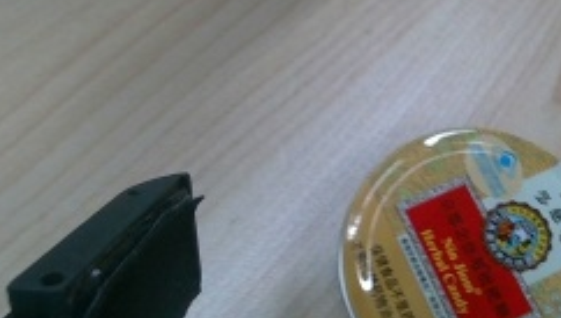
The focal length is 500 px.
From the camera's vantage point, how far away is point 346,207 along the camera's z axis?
154mm

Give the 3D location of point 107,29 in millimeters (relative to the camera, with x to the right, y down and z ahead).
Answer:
(-59, -45, 187)

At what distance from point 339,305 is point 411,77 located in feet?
0.256

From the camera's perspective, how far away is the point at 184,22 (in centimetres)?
18.4

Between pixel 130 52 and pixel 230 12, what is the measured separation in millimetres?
37

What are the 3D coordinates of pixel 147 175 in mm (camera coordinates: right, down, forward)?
(-41, 5, 166)

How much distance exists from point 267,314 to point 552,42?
0.131 meters

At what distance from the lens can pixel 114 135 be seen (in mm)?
173

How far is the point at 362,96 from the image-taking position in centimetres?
16.6

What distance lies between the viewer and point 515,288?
4.66 inches

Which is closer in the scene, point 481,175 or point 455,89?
point 481,175

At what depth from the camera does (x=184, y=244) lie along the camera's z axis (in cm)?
9.2

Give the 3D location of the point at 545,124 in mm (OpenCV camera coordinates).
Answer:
(87, -12, 154)

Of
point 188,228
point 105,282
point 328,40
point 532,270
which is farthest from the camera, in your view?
point 328,40

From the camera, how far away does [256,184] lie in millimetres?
160

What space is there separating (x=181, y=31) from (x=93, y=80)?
3.4 centimetres

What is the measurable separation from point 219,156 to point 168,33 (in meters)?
0.051

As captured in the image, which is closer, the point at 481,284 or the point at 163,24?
the point at 481,284

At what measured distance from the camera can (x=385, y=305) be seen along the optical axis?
121mm

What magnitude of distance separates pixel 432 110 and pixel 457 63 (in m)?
0.020

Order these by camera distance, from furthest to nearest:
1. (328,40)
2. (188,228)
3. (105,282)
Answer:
(328,40) > (188,228) > (105,282)

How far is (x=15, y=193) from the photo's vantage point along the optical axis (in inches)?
6.70

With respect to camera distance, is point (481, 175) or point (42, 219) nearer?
point (481, 175)
